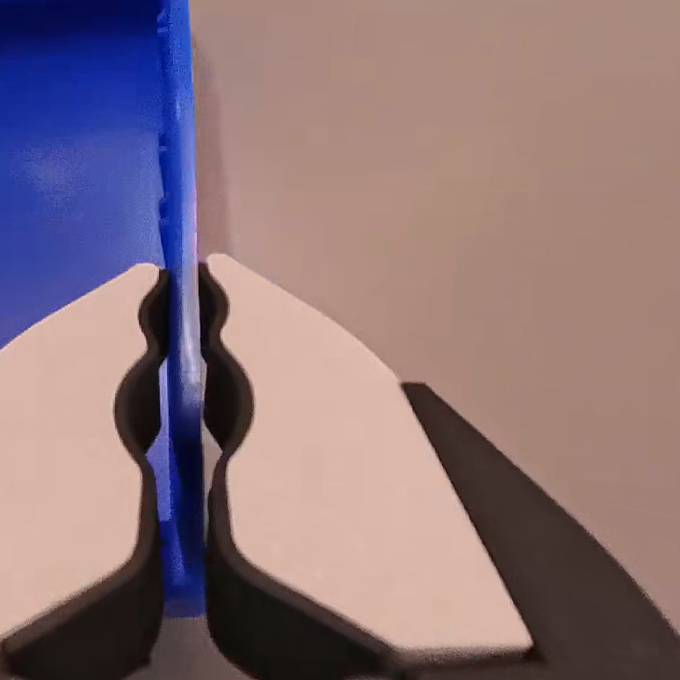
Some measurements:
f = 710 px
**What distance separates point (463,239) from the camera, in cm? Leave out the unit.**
27.9

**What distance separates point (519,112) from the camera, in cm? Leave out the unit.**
31.8

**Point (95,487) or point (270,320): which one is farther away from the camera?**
point (270,320)

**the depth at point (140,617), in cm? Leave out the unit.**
7.1

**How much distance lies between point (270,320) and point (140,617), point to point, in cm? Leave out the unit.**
5.0

